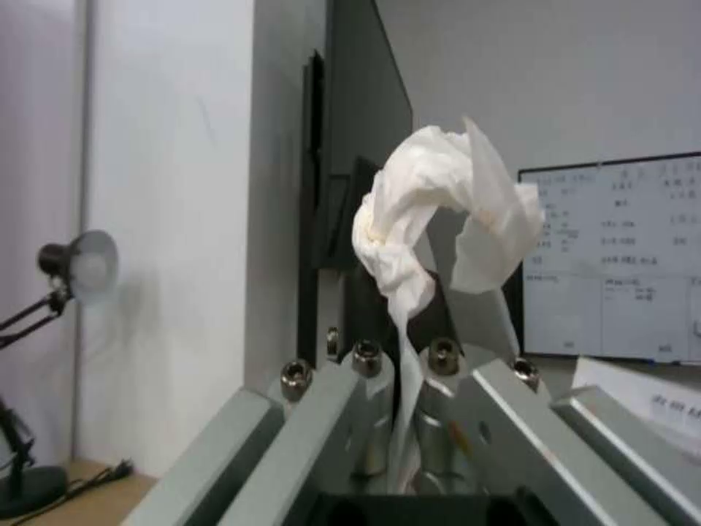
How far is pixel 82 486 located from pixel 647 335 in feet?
9.325

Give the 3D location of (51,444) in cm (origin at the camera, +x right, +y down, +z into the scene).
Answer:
(-80.7, 36.6, 94.7)

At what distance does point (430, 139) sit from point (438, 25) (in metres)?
3.051

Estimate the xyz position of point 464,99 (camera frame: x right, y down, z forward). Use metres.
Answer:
(0.851, -0.931, 2.697)

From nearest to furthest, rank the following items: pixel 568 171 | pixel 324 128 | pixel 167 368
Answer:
pixel 324 128
pixel 167 368
pixel 568 171

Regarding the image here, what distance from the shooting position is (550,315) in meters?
2.408

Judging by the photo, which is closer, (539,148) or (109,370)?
(109,370)

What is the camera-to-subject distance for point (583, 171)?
2.339m

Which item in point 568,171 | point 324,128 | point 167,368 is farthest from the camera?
point 568,171

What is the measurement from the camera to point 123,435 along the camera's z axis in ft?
3.013

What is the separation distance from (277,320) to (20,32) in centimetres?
99.2

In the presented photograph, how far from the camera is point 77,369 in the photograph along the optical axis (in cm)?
97.0

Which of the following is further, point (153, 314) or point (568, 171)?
point (568, 171)

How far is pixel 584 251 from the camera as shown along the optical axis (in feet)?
7.690

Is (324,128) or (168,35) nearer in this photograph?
(324,128)

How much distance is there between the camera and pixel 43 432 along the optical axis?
95.5 cm

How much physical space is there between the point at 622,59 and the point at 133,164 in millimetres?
2888

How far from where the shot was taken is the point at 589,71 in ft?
7.913

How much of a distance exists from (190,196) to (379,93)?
0.579 meters

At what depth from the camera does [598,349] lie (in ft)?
7.505

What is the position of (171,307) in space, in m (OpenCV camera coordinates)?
(-0.448, 0.082, 0.881)

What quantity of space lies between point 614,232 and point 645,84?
75.9 cm

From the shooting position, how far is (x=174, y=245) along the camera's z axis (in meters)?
0.882
